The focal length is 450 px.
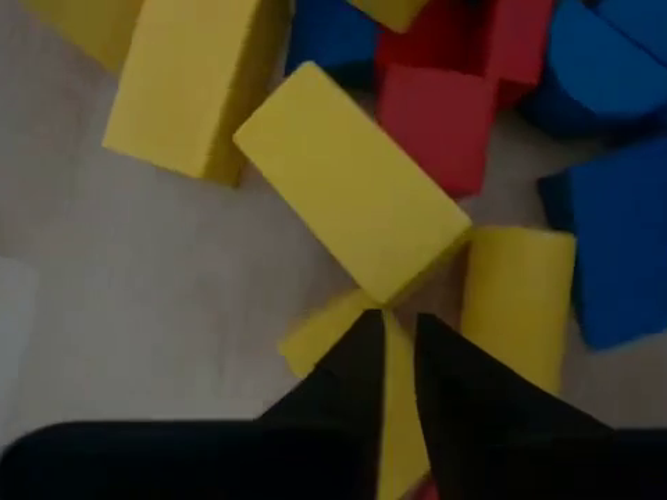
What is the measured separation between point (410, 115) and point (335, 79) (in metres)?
0.034

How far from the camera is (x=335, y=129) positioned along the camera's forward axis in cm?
11.0

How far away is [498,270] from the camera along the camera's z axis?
122 millimetres

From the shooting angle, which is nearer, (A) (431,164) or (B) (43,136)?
(A) (431,164)

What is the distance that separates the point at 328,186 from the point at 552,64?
6.6 cm

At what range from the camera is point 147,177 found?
15.2 cm

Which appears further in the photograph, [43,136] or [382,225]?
[43,136]

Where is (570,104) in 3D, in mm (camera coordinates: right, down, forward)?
(63, -39, 117)

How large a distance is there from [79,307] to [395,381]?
11.1 cm

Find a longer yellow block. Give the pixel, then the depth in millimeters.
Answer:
[352, 195], 110 millimeters

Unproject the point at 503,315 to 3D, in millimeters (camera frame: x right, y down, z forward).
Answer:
(47, 18, 121)

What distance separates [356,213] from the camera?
11.0 cm

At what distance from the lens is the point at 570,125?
0.128m

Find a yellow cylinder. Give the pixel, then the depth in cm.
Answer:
(517, 300), 12.0 cm

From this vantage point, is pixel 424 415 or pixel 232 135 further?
pixel 232 135

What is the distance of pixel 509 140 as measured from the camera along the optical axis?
0.469 feet

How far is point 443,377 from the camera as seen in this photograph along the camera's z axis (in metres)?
0.075

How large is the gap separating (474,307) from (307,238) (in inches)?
2.24

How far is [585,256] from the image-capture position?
12.6cm
